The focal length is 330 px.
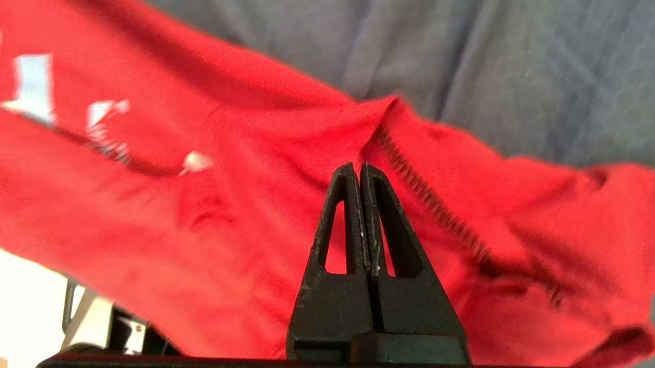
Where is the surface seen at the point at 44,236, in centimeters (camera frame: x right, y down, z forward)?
(-18.1, 3.3, 20.7)

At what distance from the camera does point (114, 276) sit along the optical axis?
0.652 feet

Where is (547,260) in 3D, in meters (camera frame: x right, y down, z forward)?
(0.090, 0.032, 0.136)

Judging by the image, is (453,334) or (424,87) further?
(424,87)

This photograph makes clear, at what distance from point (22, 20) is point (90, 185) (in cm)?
10.2

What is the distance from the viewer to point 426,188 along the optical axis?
5.73 inches

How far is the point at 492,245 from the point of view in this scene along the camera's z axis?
0.140m

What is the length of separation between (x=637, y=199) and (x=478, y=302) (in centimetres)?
7.5

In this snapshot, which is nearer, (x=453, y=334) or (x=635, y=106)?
(x=453, y=334)

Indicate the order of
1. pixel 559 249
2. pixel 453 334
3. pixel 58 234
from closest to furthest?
pixel 453 334 → pixel 559 249 → pixel 58 234

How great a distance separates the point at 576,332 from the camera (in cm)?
12.9

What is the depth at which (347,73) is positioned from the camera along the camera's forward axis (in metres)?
0.165

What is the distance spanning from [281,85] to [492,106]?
0.101 m

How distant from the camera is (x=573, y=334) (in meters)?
0.129

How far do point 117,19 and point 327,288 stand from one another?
178 mm

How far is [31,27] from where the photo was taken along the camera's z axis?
0.183 meters

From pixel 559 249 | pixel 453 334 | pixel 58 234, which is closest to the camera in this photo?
pixel 453 334

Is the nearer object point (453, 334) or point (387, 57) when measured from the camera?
point (453, 334)

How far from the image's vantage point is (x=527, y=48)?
15.2 centimetres

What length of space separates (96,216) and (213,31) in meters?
0.129

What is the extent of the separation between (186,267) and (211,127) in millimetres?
80

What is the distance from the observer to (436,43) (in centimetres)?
15.7

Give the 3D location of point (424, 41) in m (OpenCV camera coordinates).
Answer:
(0.046, -0.068, 0.157)
